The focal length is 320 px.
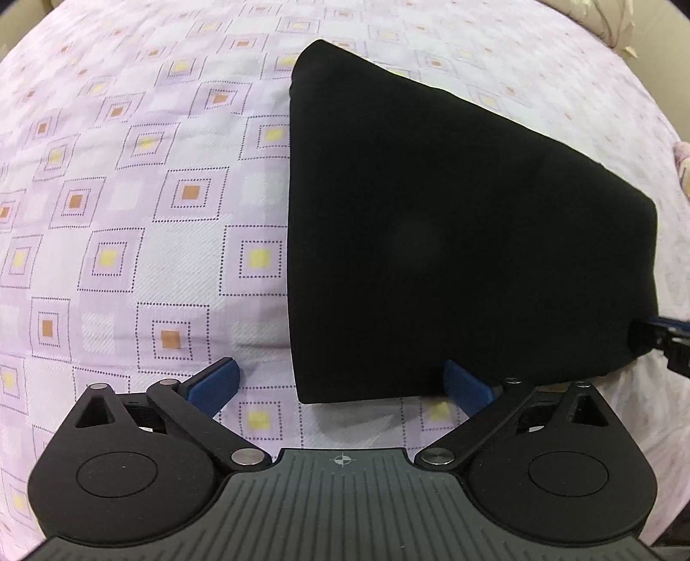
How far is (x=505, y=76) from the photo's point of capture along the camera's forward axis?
27.5cm

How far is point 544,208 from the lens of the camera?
155mm

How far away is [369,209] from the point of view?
14.4cm

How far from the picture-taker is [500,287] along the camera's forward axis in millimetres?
150

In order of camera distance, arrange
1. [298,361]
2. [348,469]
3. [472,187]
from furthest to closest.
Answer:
1. [472,187]
2. [298,361]
3. [348,469]

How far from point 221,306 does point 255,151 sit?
91 mm

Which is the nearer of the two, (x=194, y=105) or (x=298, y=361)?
(x=298, y=361)

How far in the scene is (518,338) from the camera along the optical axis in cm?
14.8

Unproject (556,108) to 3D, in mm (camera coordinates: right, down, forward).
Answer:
(252, -206, 277)

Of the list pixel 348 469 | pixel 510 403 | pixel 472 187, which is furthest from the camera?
pixel 472 187

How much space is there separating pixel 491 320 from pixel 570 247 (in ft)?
0.238

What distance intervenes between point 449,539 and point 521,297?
0.141 metres

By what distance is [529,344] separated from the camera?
0.485ft

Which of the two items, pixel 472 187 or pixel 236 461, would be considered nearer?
pixel 236 461

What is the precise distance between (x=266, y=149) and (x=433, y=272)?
11.6cm

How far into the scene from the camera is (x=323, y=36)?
237mm

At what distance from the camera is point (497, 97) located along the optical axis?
25.1 cm

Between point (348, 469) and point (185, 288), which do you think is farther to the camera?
point (185, 288)

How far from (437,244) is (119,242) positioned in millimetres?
165

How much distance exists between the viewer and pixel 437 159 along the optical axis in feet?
0.500

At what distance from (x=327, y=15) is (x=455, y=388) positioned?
1.190ft

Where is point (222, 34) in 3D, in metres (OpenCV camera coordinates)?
(-0.117, -0.234, 0.220)

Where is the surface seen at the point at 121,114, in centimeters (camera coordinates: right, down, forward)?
(-16.7, -12.3, 17.0)
